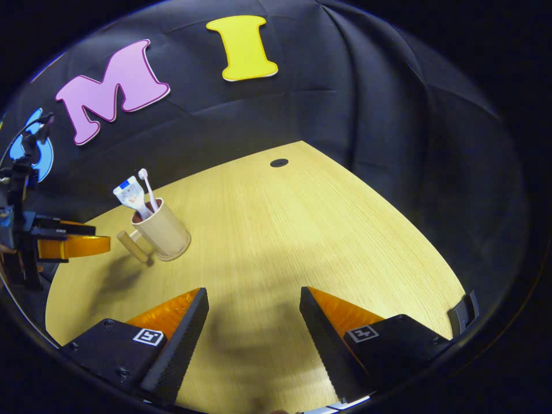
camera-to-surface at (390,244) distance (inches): 9.7
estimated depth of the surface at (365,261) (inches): 9.4
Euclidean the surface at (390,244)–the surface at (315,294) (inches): 7.5
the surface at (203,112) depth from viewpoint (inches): 17.3
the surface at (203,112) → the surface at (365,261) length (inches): 21.9
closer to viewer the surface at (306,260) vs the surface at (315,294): surface at (315,294)
